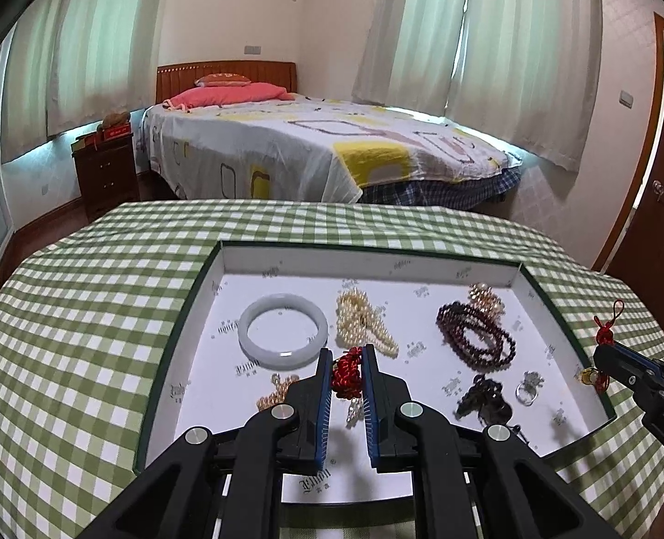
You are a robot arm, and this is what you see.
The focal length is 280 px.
From the lens, pixel (468, 78) is about 127.9 cm away.
Straight-line distance, pixel (550, 293) to pixel (550, 340): 11.8 cm.
The range from the camera to pixel (196, 365) is 18.1 cm.
Of pixel (553, 135) and pixel (309, 293), the one sitting further away is pixel (553, 135).
The distance from the camera to pixel (550, 293) comes out to 30.0 cm.
The camera depth at pixel (426, 120) is 159.8 cm.
The distance between the lens and pixel (550, 340) is 21.7 cm.
